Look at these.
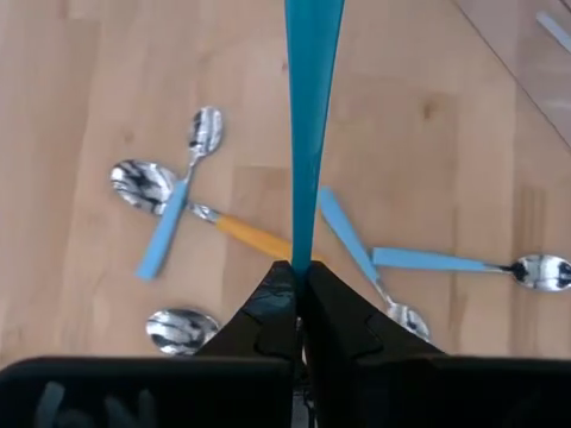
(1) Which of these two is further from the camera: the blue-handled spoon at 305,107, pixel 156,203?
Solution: Pixel 156,203.
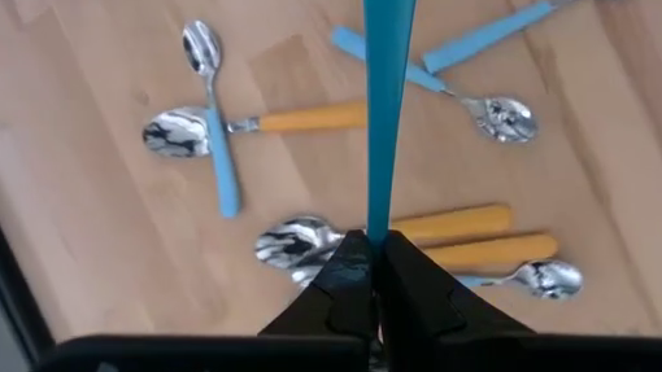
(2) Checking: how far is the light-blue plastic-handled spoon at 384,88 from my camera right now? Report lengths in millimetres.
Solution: 93 millimeters.
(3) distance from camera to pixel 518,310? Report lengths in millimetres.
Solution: 307 millimeters.
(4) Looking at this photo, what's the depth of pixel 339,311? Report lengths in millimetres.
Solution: 65 millimeters.
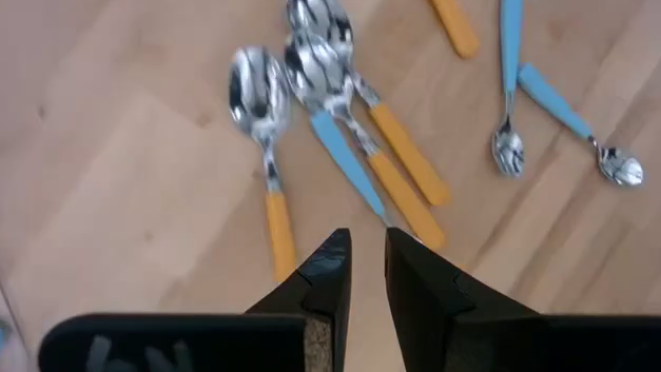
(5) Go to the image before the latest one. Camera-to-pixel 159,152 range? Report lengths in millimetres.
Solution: 333 millimeters.
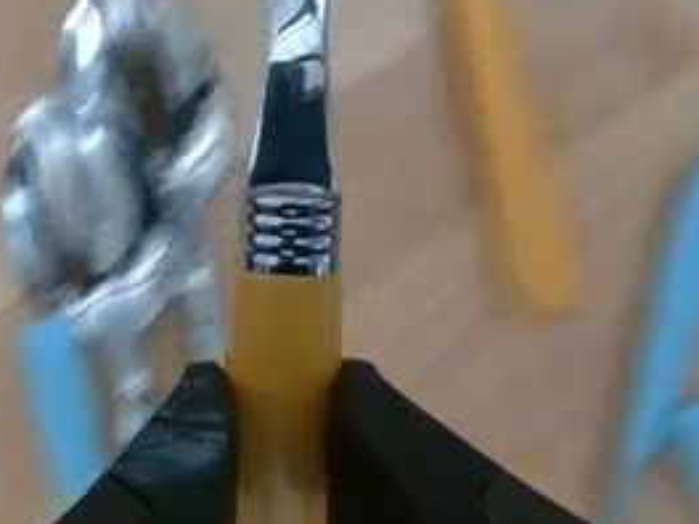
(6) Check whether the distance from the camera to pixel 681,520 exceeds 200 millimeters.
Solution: Yes.
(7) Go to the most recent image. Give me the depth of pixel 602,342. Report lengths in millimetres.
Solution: 254 millimeters.
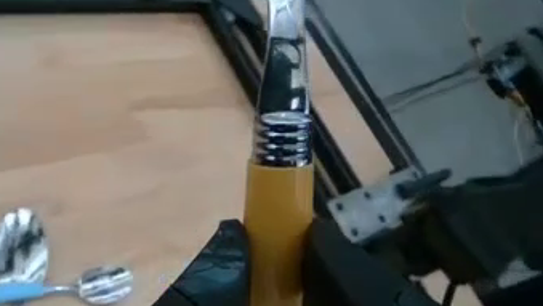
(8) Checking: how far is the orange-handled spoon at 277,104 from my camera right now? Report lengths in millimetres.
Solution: 96 millimeters.
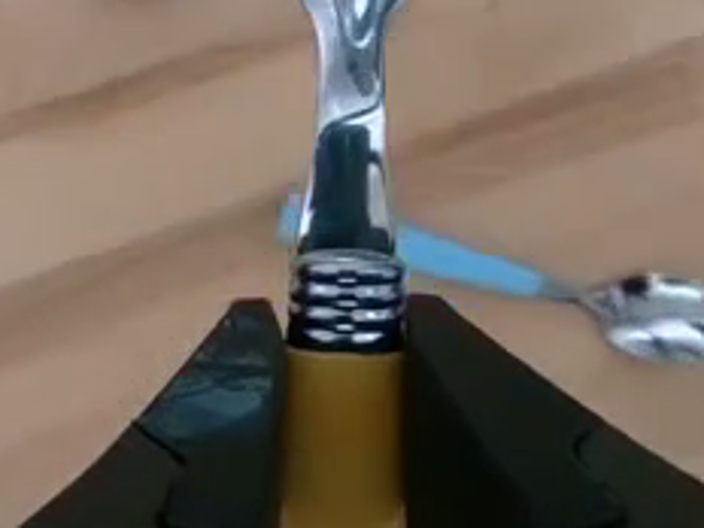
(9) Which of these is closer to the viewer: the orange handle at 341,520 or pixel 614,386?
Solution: The orange handle at 341,520.
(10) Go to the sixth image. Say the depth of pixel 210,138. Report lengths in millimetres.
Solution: 291 millimeters.
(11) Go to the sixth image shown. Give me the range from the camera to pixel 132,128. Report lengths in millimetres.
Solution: 284 millimeters.
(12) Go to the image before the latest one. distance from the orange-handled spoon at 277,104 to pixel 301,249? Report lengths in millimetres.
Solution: 26 millimeters.
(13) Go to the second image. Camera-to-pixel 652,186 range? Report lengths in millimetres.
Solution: 278 millimeters.
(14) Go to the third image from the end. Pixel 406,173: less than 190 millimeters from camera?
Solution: No.
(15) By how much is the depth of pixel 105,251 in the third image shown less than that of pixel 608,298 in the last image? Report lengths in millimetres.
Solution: 109 millimeters.
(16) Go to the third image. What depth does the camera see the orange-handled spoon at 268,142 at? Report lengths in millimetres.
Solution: 242 millimeters.
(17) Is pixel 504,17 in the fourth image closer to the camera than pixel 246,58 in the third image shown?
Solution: No.
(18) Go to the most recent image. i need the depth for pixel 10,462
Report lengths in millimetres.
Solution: 295 millimeters.
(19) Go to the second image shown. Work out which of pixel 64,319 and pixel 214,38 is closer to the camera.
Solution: Pixel 214,38.
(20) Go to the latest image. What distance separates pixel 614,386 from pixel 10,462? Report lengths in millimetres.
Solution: 199 millimeters.
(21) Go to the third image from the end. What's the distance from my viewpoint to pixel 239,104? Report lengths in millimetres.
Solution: 228 millimeters.
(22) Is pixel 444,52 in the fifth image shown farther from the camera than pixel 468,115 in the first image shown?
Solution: Yes.
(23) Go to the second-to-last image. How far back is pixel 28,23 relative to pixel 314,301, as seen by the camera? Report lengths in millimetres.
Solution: 388 millimeters.
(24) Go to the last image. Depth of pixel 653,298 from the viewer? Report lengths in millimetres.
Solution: 334 millimeters.
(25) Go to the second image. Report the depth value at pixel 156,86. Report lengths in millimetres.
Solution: 349 millimeters.
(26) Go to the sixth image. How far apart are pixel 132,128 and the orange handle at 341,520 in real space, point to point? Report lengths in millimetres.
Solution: 211 millimeters.
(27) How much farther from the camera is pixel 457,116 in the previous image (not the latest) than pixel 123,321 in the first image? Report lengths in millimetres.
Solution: 2585 millimeters.
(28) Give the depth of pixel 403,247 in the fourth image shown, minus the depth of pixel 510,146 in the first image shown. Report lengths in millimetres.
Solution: -96 millimeters.
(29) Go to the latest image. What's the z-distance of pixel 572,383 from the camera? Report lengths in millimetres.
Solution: 344 millimeters.
